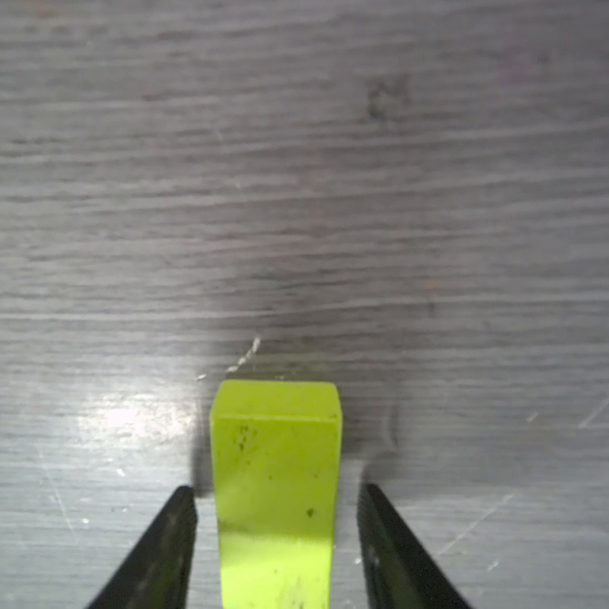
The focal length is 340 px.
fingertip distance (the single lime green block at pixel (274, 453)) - 1.2 inches.
